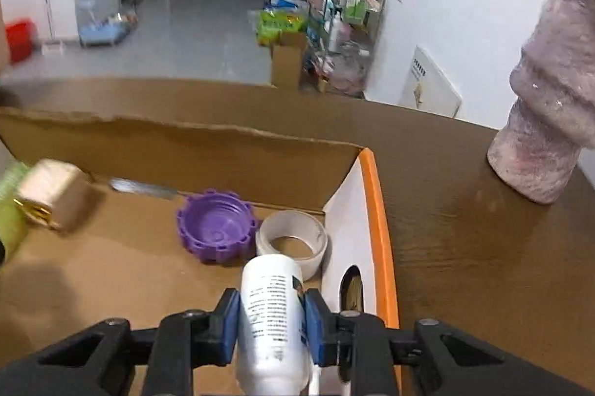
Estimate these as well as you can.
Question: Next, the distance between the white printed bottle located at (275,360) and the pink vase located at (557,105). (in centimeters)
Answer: ~34.5 cm

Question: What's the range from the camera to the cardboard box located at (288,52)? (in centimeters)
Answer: 180.1 cm, roughly.

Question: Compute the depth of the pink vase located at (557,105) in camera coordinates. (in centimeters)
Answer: Estimated at 25.9 cm.

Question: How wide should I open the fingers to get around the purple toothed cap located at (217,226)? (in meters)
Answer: I'd estimate 0.052 m.

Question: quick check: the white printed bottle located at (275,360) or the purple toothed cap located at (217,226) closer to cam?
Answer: The white printed bottle is closest.

